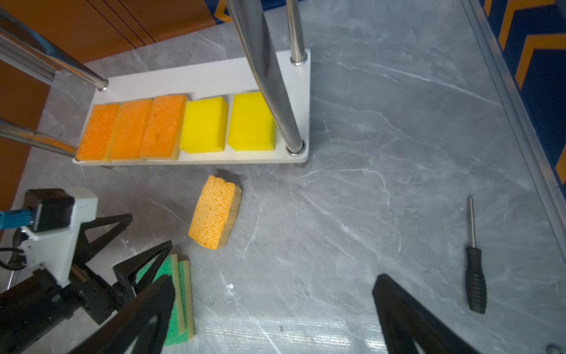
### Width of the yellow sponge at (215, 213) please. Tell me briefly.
Roughly 3.0 inches.

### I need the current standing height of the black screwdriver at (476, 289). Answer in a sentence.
I'd say 0.7 inches.

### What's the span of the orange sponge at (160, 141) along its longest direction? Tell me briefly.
around 4.6 inches

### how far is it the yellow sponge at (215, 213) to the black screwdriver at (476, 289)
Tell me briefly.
Around 15.0 inches, point to point.

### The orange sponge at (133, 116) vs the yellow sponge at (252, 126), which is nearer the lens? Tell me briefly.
The yellow sponge, I think.

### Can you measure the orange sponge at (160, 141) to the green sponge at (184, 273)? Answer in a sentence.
My estimate is 8.8 inches.

